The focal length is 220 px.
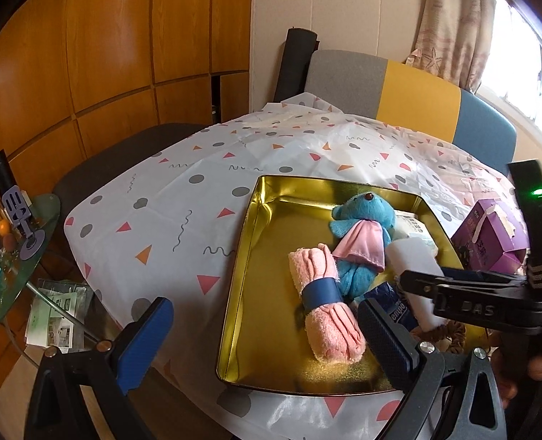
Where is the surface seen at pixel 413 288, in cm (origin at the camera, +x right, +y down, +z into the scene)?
(11.7, 5.3, 14.6)

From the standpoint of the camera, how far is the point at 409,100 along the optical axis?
0.740m

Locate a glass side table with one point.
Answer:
(11, 263)

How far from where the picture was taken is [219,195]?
1.221ft

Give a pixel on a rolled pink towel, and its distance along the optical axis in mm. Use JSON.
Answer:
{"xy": [324, 306], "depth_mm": 178}

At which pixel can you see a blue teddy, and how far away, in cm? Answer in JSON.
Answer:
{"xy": [360, 233], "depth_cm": 24.7}

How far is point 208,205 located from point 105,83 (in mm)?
743

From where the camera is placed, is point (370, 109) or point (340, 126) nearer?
point (340, 126)

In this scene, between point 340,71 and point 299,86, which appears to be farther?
point 299,86

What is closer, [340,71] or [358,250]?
[358,250]

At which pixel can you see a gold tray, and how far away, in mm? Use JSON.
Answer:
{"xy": [252, 256], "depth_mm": 271}

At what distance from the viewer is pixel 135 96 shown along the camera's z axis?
0.691 m

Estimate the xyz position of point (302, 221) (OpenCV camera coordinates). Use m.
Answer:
(0.046, 0.003, 0.323)

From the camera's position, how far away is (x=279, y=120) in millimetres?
769

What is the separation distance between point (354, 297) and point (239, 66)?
1483 mm

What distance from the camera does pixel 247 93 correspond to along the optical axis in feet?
4.462

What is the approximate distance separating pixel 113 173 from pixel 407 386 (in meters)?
0.633

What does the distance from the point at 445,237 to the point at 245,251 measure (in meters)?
0.279

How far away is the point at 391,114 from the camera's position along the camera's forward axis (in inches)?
31.84

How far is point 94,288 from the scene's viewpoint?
9.14 inches

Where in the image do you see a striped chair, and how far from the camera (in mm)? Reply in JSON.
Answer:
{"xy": [403, 86], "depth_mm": 727}

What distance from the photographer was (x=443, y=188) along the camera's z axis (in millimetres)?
507
